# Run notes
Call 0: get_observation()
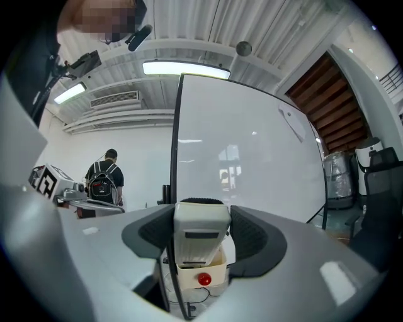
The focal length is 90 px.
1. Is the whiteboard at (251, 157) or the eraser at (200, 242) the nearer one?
the eraser
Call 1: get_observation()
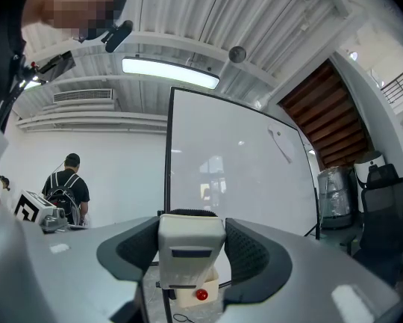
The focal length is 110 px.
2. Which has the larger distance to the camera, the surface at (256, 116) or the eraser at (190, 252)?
the surface at (256, 116)
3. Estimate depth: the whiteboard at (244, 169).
19.9 inches
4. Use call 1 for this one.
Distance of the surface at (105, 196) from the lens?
62.6 inches
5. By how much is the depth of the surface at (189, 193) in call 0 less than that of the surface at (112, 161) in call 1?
61.6 inches
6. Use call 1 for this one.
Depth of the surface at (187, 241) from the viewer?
2.8 inches
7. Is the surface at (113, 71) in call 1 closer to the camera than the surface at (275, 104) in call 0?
no
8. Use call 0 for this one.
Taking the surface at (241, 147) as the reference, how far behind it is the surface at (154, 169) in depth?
65.2 inches
